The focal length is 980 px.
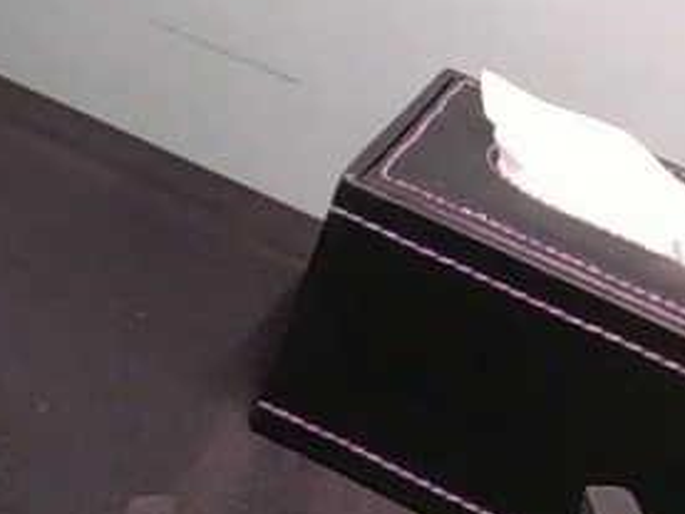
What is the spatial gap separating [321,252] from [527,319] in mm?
60

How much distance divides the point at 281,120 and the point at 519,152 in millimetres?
425

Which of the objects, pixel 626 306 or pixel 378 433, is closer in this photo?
pixel 626 306

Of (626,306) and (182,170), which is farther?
(182,170)

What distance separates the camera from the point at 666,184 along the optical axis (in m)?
0.297

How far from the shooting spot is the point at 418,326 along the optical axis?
0.905ft

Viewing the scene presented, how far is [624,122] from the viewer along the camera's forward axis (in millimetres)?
630

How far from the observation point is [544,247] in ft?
0.877

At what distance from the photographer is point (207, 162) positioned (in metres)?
0.744

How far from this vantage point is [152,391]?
311 mm

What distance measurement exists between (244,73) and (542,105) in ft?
1.376

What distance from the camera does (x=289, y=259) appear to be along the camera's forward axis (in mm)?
405

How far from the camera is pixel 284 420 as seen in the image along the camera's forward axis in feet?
1.001

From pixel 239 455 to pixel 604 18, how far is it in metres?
0.419

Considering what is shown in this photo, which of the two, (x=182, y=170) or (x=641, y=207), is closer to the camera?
(x=641, y=207)

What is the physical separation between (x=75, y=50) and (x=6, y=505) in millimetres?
546

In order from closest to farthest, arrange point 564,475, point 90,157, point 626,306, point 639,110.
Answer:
point 626,306, point 564,475, point 90,157, point 639,110

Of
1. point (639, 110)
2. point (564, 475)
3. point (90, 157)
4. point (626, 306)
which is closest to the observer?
point (626, 306)

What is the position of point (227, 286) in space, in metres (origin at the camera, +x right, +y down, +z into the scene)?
(-0.044, 0.012, 0.373)

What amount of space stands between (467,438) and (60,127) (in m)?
0.246

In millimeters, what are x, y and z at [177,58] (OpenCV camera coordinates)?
(-121, -145, 715)

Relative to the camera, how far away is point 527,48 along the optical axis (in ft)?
2.066

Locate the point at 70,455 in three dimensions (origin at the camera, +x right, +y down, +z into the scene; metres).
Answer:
(-0.078, 0.057, 0.278)
